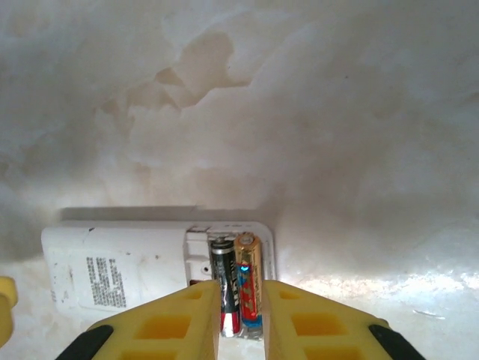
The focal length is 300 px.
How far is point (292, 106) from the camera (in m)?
0.120
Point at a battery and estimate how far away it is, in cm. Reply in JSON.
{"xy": [221, 247], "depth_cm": 12.5}
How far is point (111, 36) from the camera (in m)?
0.144
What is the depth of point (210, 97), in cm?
13.1
